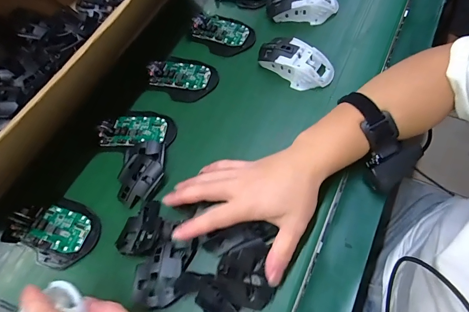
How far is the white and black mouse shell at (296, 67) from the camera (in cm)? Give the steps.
Opposite edges: (266, 43), (328, 85)
Physical size: about 11.1 cm
Size in the image = sqrt((328 - 266)^2 + (85 - 43)^2) = 75 px
Focal length: about 330 px
Distance = focal length * physical size / size in the image = 330 * 11.1 / 75 = 48.8 cm
